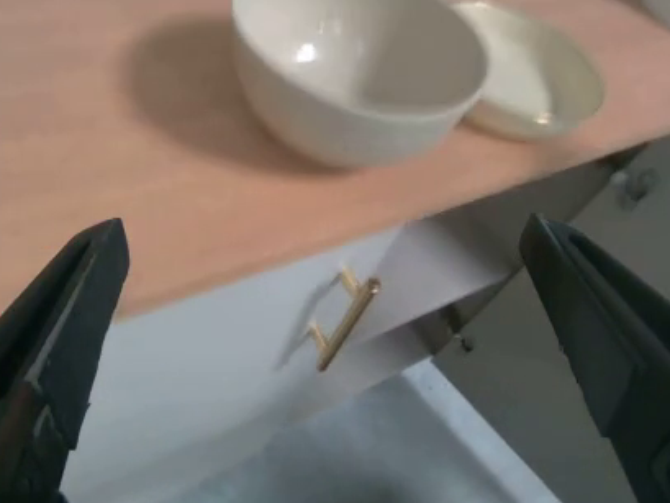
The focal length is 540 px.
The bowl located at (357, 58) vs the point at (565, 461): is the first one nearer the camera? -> Yes
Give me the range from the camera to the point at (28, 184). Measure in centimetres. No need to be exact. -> 23
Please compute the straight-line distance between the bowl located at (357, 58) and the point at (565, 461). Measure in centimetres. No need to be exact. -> 80
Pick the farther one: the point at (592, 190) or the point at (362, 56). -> point at (592, 190)
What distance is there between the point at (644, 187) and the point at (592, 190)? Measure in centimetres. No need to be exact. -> 6
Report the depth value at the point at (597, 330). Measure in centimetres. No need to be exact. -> 10
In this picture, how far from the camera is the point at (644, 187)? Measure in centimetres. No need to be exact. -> 63
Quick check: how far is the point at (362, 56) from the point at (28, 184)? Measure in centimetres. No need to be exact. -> 22
